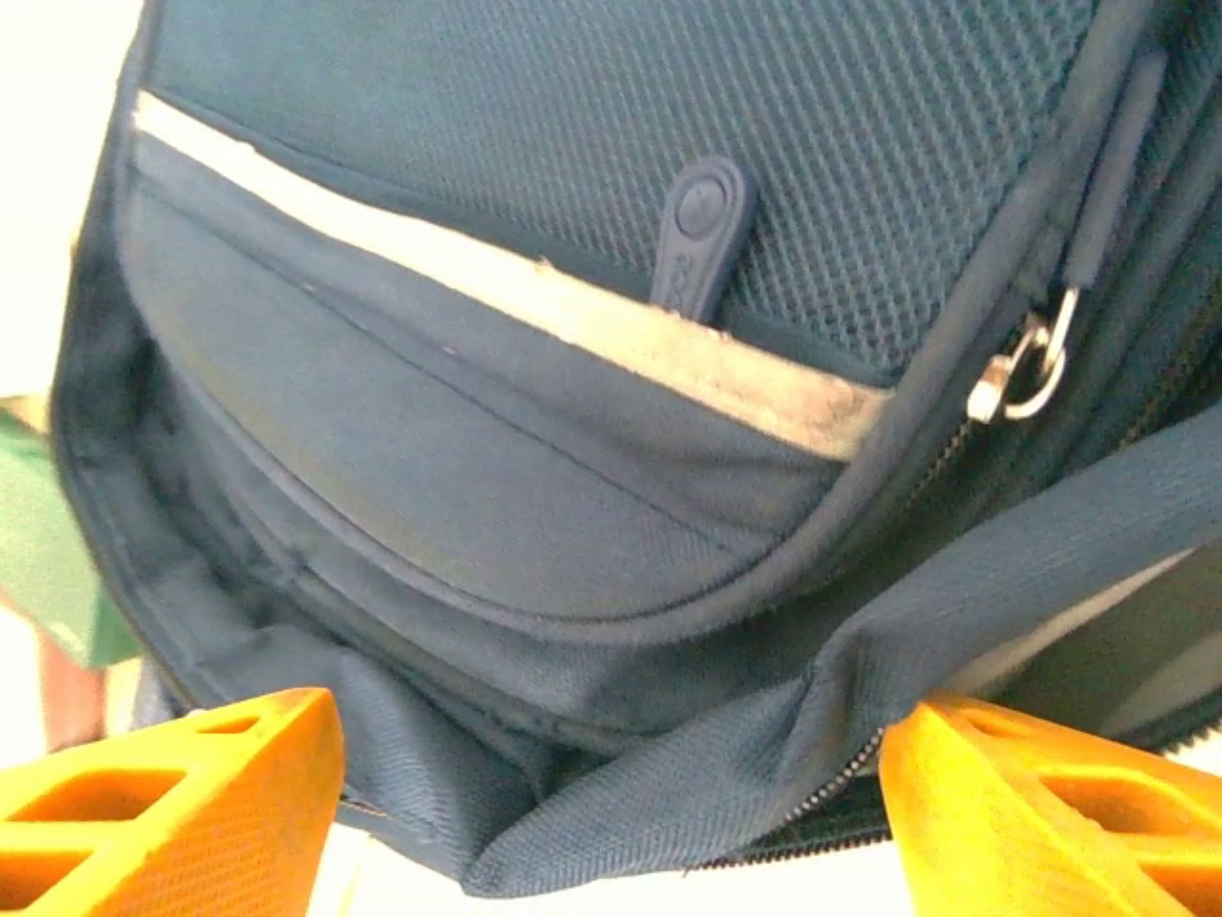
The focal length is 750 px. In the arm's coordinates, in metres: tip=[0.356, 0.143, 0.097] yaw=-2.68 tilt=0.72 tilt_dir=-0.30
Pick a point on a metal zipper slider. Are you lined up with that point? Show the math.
Metal zipper slider: pixel (990, 400)
Going straight down, the gripper lands at: (703, 675)
Gap right in the picture: about 0.041 m
Gap up in the picture: about 0.039 m
Picture right, in the arm's axes = (cos(yaw), sin(yaw)) = (cos(-2.68), sin(-2.68)) = (-0.895, -0.445)
Picture up, in the arm's axes = (-sin(yaw), cos(yaw)) = (0.445, -0.895)
Move = gap right * picture right + gap up * picture up = 0.041 * (-0.895, -0.445) + 0.039 * (0.445, -0.895) = (-0.019, -0.053) m
New position = tip + move = (0.356, 0.143) + (-0.019, -0.053) = (0.337, 0.090) m
Distance to move = sqrt((-0.019)^2 + (-0.053)^2) = 0.056 m
Lined up (within 0.02 m)? 0.056 >= 0.02, so no
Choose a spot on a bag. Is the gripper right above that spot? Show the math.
Bag: pixel (531, 354)
Going straight down, the gripper lands at: (703, 675)
Gap right in the picture: about -0.022 m
Gap up in the picture: about 0.049 m
Picture right, in the arm's axes = (cos(yaw), sin(yaw)) = (cos(-2.68), sin(-2.68)) = (-0.895, -0.445)
Picture up, in the arm's axes = (-sin(yaw), cos(yaw)) = (0.445, -0.895)
Move = gap right * picture right + gap up * picture up = -0.022 * (-0.895, -0.445) + 0.049 * (0.445, -0.895) = (0.041, -0.034) m
New position = tip + move = (0.356, 0.143) + (0.041, -0.034) = (0.397, 0.109) m
Distance to move = sqrt(0.041^2 + (-0.034)^2) = 0.053 m
Lined up (within 0.02 m)? 0.053 >= 0.02, so no
